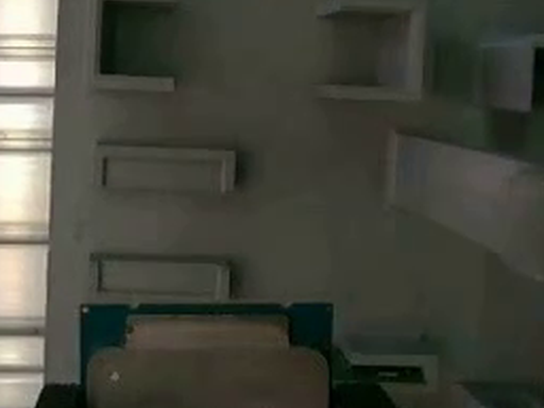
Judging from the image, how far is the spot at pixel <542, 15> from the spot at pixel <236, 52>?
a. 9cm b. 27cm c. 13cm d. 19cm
c.
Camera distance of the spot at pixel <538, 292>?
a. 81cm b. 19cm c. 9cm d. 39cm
d.
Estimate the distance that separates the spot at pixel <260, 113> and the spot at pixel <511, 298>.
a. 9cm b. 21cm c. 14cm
c.
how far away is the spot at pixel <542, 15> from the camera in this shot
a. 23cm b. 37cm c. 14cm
b.
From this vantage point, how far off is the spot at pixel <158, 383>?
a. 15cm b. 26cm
a.
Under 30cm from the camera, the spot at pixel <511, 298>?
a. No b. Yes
a.
